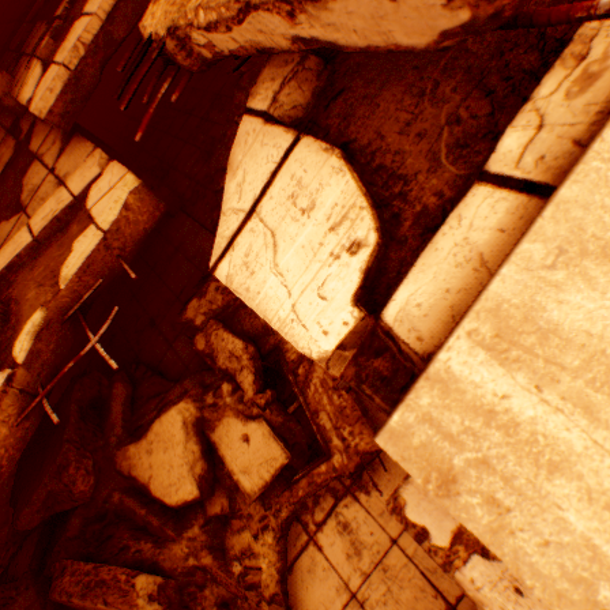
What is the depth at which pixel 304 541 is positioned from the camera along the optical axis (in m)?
4.02

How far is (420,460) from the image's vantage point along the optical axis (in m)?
0.70

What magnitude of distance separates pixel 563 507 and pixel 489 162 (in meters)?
0.67

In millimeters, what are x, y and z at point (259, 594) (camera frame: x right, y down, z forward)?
(-417, 2543, 3873)

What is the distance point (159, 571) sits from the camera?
4075 millimetres

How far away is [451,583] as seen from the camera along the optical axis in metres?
3.30

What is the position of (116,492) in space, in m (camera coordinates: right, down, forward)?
(-2.01, 1.98, 4.49)

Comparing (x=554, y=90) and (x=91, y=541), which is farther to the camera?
(x=91, y=541)

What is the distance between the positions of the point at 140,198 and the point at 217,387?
2.17 m

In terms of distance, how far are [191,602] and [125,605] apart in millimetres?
601

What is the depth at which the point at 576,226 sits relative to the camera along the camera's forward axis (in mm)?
700

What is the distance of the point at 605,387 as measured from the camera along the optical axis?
61 centimetres

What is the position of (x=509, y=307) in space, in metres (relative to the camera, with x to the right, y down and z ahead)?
(0.32, 0.00, 0.71)

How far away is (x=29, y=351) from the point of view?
310 centimetres

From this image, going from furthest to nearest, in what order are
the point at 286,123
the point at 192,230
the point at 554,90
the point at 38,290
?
the point at 192,230 > the point at 38,290 > the point at 286,123 > the point at 554,90

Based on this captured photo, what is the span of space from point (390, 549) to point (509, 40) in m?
3.60

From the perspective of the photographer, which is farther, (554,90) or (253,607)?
(253,607)

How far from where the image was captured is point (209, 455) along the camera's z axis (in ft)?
14.6

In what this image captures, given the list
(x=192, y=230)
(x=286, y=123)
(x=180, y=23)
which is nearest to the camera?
(x=180, y=23)

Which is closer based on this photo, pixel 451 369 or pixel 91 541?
pixel 451 369

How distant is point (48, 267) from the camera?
12.2ft

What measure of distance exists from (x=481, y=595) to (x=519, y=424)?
1.83 ft

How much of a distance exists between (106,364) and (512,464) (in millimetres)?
7379
